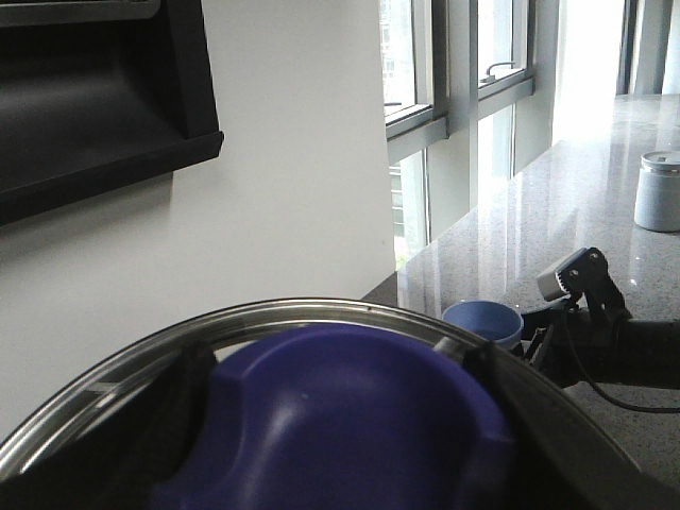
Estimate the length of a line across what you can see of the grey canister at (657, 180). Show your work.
True size ≈ 14.9 cm
Edge pixels: (657, 152), (657, 231)
Apparent size = 231 − 152 = 79 px
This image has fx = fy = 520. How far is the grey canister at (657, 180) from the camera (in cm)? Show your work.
Distance = focal length × true size / apparent size = 520 × 14.9 / 79 = 98.1 cm
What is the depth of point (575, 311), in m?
0.479
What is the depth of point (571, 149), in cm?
154.3
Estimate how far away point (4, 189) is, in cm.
34.2
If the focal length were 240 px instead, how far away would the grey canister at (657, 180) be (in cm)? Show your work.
Distance = focal length × true size / apparent size = 240 × 14.9 / 79 = 45.3 cm
